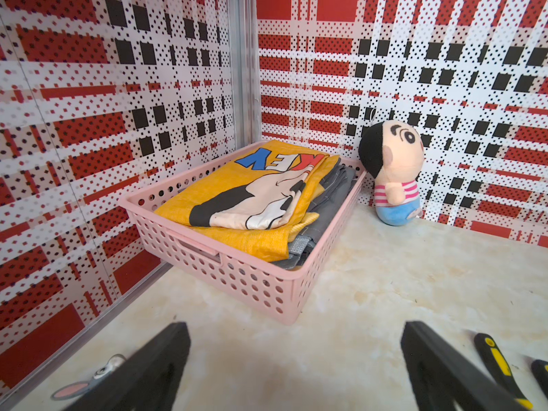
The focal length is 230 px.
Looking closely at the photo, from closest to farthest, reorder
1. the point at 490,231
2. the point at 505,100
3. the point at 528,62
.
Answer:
1. the point at 528,62
2. the point at 505,100
3. the point at 490,231

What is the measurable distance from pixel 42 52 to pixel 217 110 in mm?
245

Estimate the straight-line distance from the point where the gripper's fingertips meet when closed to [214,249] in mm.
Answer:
159

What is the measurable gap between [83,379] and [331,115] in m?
0.493

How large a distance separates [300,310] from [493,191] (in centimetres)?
44.2

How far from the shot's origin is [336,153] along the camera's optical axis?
497 mm

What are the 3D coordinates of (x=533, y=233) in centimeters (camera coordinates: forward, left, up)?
(41.0, -51.0, -5.1)

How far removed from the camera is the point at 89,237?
293 millimetres

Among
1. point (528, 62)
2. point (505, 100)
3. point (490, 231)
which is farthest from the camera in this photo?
point (490, 231)

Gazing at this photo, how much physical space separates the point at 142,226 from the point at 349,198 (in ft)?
0.909

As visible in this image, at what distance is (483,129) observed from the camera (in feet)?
1.229

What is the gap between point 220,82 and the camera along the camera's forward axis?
1.423ft

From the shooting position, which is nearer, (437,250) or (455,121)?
(437,250)

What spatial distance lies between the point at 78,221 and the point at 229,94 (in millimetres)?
317

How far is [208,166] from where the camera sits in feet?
1.356

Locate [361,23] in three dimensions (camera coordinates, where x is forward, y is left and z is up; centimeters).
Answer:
(37.8, -15.1, 29.1)

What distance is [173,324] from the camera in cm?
9.8

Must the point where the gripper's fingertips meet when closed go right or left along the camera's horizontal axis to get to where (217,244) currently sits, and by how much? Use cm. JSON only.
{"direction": "left", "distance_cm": 6.5}

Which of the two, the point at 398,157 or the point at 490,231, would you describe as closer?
the point at 398,157

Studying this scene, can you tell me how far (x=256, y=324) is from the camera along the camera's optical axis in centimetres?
25.3

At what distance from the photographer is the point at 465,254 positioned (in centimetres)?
35.3

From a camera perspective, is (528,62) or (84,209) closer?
(84,209)

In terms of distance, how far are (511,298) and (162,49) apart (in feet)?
1.852

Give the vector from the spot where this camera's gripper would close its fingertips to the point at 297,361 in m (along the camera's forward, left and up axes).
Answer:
(0.125, -0.015, -0.091)

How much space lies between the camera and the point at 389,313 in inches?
10.38

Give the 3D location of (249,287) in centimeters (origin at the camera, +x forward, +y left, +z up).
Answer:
(25.0, 2.5, -8.2)

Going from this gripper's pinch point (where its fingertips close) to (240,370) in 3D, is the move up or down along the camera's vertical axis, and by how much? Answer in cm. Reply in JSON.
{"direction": "down", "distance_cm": 9.2}
